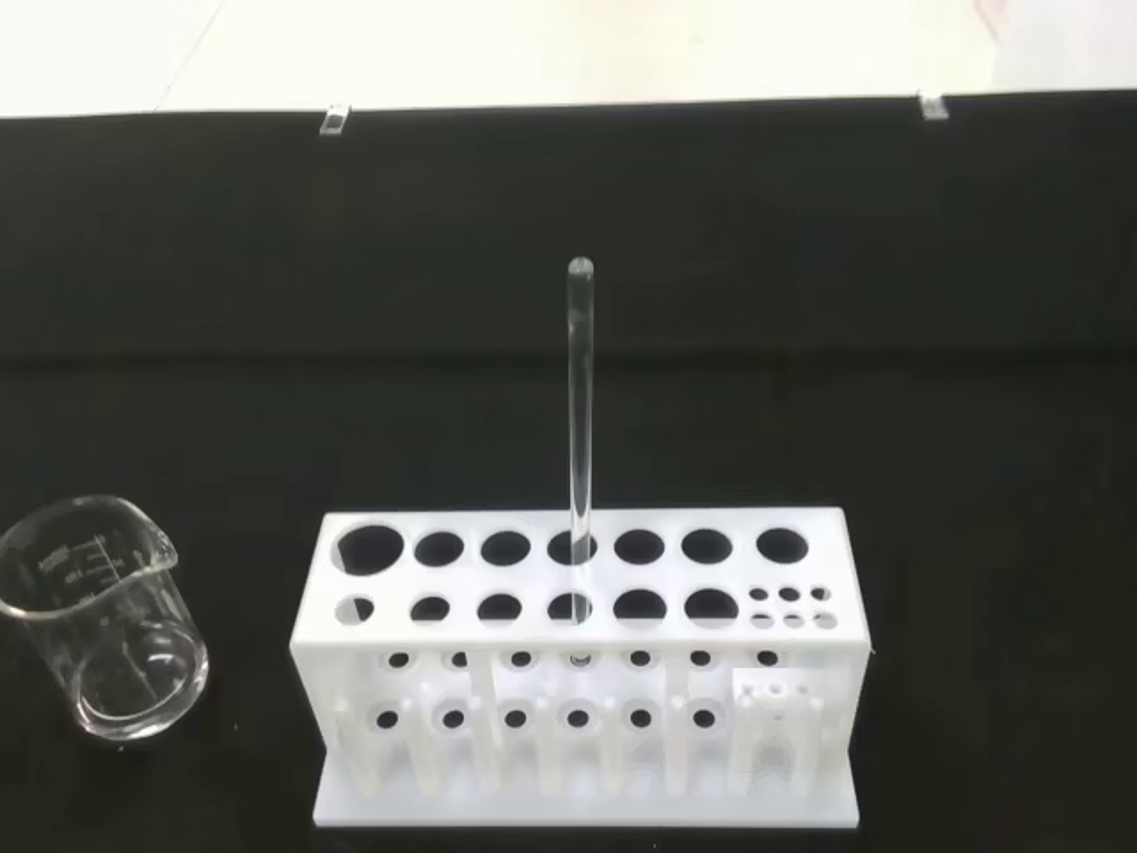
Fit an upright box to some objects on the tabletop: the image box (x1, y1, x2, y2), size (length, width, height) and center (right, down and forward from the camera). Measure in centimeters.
1. white test tube rack: [291, 508, 871, 828], [22.4, 9.9, 9.1], [0.6, 10.4, 46.8] cm

